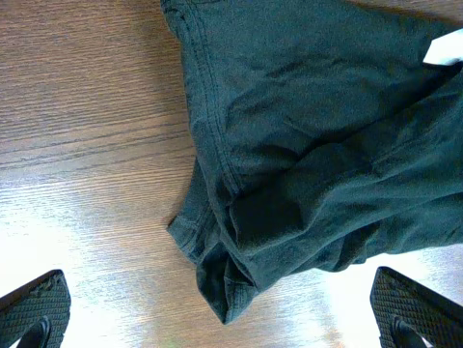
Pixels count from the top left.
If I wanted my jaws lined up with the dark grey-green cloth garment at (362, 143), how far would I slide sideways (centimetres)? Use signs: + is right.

+8.9

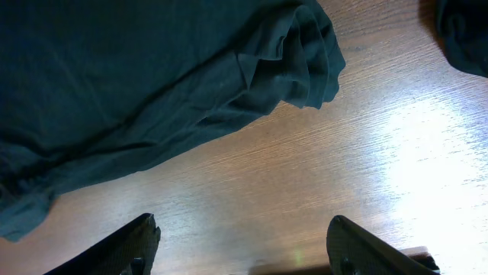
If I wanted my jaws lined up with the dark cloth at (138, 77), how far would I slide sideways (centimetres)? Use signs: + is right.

-12.8

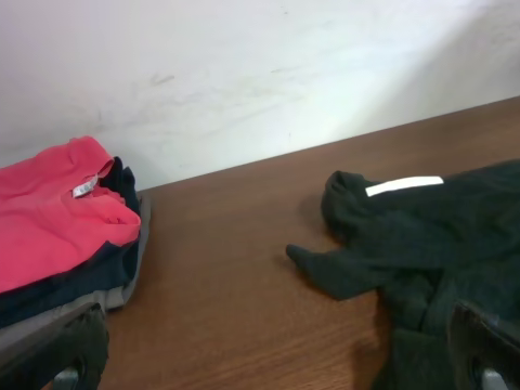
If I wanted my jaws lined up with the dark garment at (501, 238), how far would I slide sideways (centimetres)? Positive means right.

+21.4

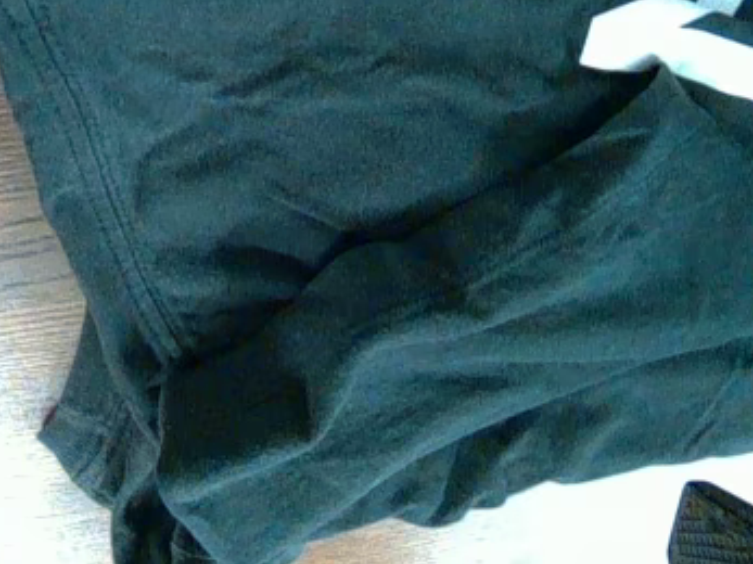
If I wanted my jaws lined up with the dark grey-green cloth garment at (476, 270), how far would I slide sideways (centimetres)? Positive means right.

+4.2

